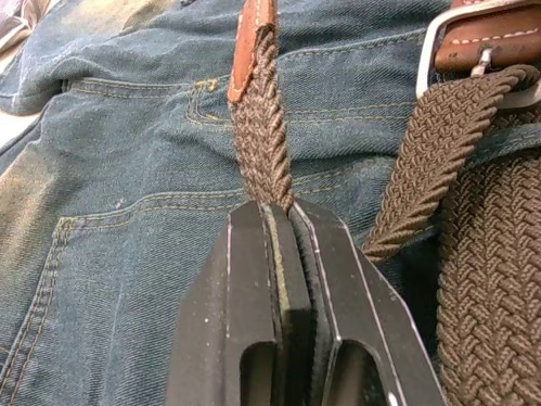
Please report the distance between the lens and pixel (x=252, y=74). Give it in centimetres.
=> Around 12.2 centimetres.
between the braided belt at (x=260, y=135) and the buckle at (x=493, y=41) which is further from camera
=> The buckle.
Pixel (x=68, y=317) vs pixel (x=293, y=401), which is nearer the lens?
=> Pixel (x=293, y=401).
